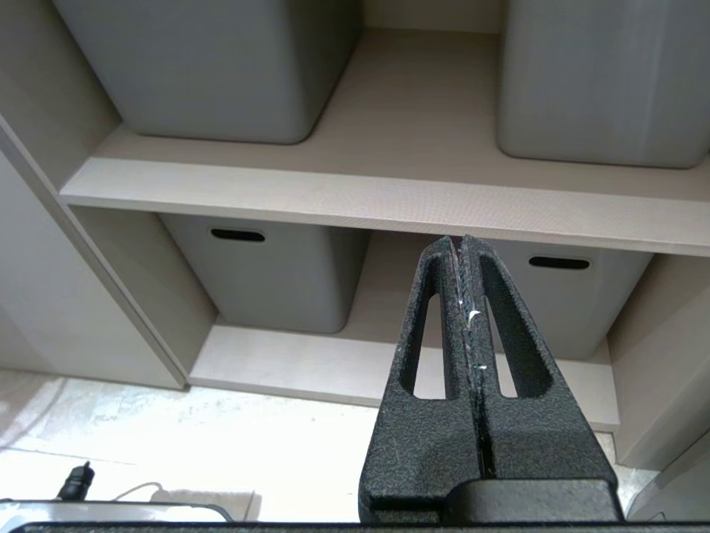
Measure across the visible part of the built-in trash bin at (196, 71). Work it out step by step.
Physical size ≈ 27.8 cm
Edge pixels: (95, 71), (341, 71)
Size in the image = 341 - 95 = 246 px
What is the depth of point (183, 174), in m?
0.533
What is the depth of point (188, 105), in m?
0.528
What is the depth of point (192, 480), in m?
0.744
